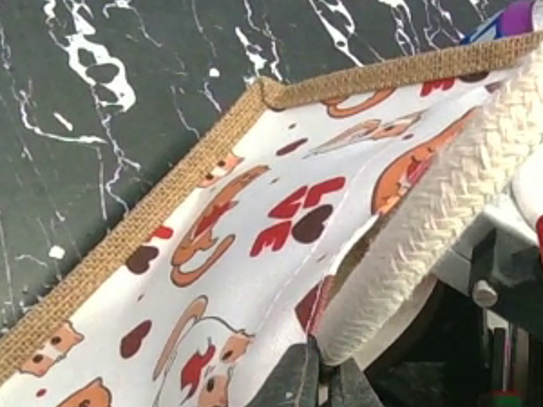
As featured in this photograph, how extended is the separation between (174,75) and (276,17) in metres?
0.08

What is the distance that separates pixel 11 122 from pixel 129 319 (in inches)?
4.73

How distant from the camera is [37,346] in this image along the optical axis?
29.1 centimetres

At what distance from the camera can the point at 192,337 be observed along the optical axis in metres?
0.23

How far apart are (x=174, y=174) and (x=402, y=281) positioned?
0.25 metres

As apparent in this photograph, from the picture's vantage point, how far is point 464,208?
101 mm

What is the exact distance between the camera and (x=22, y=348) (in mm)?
290

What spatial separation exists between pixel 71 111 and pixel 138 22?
0.07 metres

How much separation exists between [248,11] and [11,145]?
0.16 meters

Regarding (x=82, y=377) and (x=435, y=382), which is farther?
(x=82, y=377)

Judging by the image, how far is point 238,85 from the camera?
40.6cm

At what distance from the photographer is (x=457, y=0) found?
1.737 feet

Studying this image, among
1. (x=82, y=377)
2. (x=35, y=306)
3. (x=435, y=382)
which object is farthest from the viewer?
(x=35, y=306)

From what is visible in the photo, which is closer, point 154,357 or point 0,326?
point 154,357

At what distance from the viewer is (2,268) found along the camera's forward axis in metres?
0.31

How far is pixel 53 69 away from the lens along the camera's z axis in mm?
356

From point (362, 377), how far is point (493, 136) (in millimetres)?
51

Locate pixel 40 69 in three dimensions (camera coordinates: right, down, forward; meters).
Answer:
(-0.108, -0.062, 0.353)

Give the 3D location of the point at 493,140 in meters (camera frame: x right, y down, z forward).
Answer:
(0.031, -0.009, 0.097)

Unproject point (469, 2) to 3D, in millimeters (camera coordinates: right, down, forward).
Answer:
(149, -149, 536)

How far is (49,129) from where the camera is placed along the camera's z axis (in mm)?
345

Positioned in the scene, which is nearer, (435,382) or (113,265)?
(435,382)

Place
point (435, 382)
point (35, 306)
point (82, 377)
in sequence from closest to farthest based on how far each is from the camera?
point (435, 382) < point (82, 377) < point (35, 306)
